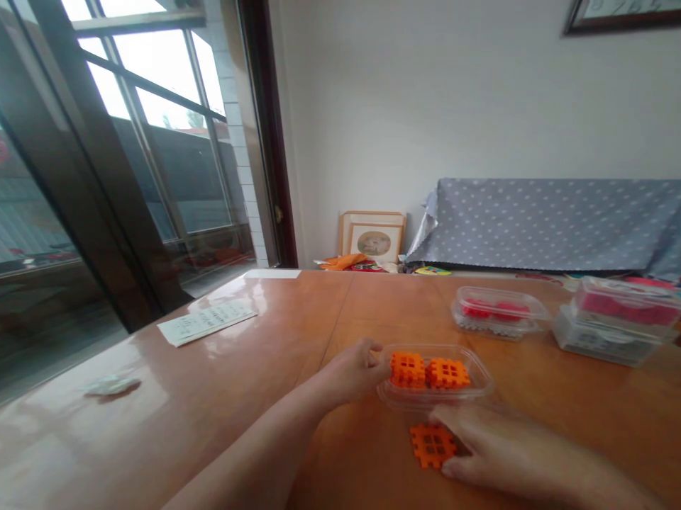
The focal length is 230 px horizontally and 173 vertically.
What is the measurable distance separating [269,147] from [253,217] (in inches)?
22.52

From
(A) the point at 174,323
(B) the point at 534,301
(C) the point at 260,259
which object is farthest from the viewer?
(C) the point at 260,259

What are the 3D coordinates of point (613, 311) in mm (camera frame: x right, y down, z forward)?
(491, 136, 366)

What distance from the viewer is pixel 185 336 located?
537 mm

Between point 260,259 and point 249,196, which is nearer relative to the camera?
point 249,196

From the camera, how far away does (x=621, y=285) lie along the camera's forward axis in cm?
38.7

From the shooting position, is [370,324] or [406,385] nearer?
[406,385]

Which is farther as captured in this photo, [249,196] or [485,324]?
[249,196]

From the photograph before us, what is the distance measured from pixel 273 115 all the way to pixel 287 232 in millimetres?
852

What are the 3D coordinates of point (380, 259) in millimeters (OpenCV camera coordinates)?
(290, 47, 1585)

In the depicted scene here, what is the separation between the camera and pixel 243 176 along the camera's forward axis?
4.823ft

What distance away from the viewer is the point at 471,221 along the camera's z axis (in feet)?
4.299

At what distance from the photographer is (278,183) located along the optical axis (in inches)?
55.70

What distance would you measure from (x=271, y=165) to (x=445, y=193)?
3.356ft

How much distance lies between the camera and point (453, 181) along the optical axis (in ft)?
4.034

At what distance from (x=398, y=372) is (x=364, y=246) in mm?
1420

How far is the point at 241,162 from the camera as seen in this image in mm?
1438

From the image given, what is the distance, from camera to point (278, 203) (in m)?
1.476

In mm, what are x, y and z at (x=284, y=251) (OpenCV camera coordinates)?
(-401, -28, 1696)

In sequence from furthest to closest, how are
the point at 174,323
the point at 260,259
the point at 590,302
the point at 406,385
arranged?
the point at 260,259, the point at 174,323, the point at 590,302, the point at 406,385

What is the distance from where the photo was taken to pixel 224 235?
2.073m

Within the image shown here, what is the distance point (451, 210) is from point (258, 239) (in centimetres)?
131.8

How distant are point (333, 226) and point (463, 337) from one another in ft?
4.577
